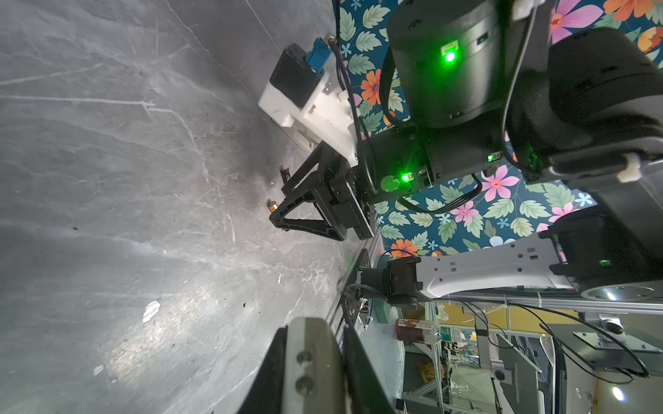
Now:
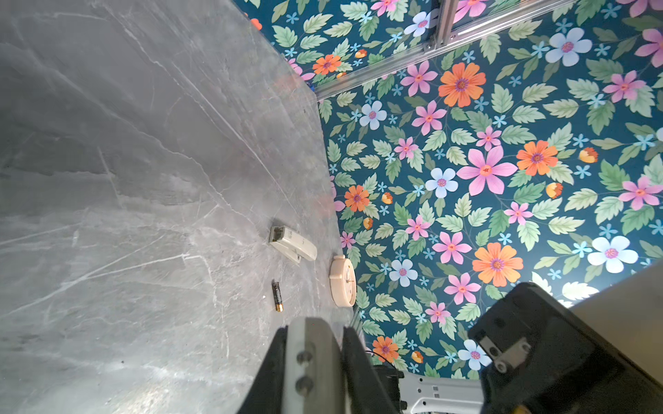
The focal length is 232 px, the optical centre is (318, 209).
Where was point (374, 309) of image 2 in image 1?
[394, 214]
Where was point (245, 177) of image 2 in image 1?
[226, 18]
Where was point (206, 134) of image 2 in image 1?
out of view
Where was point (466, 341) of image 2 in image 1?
[493, 237]
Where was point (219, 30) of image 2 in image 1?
out of view
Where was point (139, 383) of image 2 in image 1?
[111, 257]
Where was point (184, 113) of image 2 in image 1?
out of view
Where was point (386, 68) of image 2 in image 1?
out of view
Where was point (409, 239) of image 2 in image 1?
hidden
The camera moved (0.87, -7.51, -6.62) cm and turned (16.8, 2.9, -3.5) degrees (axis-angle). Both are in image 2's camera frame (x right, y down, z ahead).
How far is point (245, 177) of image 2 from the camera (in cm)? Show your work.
Same point in image 1: (226, 18)
Lens distortion: small, but non-square pixels can throw off triangulation
Estimated depth ≈ 36.3 cm
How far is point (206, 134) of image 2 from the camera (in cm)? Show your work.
Same point in image 1: out of view, so can't triangulate
Estimated depth ≈ 30.2 cm
